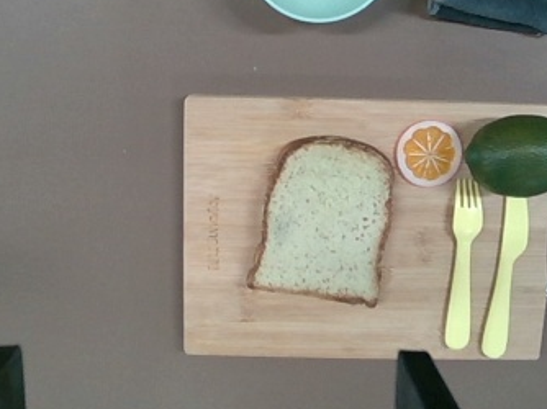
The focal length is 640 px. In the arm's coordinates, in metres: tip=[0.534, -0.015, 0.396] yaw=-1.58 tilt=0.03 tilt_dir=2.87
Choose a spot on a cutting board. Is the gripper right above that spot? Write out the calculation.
Cutting board: pixel (238, 136)
Where the gripper would land: (244, 139)
Error right in the picture ≈ -0.005 m
Error up in the picture ≈ 0.003 m
Picture right, in the arm's axes = (cos(yaw), sin(yaw)) = (cos(-1.58), sin(-1.58)) = (-0.009, -1.000)
Picture up, in the arm's axes = (-sin(yaw), cos(yaw)) = (1.000, -0.009)
Move = error right · picture right + error up · picture up = -0.005 · (-0.009, -1.000) + 0.003 · (1.000, -0.009) = (0.003, 0.005) m
New position = tip + move = (0.534, -0.015) + (0.003, 0.005) = (0.537, -0.010) m
Distance to move = √(0.003² + 0.005²) = 0.006 m
Lined up (within 0.02 m)? 0.006 < 0.02, so yes
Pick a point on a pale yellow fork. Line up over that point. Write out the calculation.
Pale yellow fork: pixel (467, 197)
Where the gripper would land: (244, 139)
Error right in the picture ≈ 0.192 m
Error up in the picture ≈ -0.051 m
Picture right, in the arm's axes = (cos(yaw), sin(yaw)) = (cos(-1.58), sin(-1.58)) = (-0.009, -1.000)
Picture up, in the arm's axes = (-sin(yaw), cos(yaw)) = (1.000, -0.009)
Move = error right · picture right + error up · picture up = 0.192 · (-0.009, -1.000) + (-0.051) · (1.000, -0.009) = (-0.053, -0.192) m
New position = tip + move = (0.534, -0.015) + (-0.053, -0.192) = (0.481, -0.207) m
Distance to move = √((-0.053)² + (-0.192)²) = 0.199 m
Lined up before moving (within 0.02 m)? 0.199 ≥ 0.02, so no
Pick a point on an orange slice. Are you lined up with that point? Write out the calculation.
Orange slice: pixel (429, 144)
Where the gripper would land: (244, 139)
Error right in the picture ≈ 0.159 m
Error up in the picture ≈ -0.006 m
Picture right, in the arm's axes = (cos(yaw), sin(yaw)) = (cos(-1.58), sin(-1.58)) = (-0.009, -1.000)
Picture up, in the arm's axes = (-sin(yaw), cos(yaw)) = (1.000, -0.009)
Move = error right · picture right + error up · picture up = 0.159 · (-0.009, -1.000) + (-0.006) · (1.000, -0.009) = (-0.007, -0.159) m
New position = tip + move = (0.534, -0.015) + (-0.007, -0.159) = (0.527, -0.174) m
Distance to move = √((-0.007)² + (-0.159)²) = 0.159 m
Lined up (within 0.02 m)? 0.159 ≥ 0.02, so no
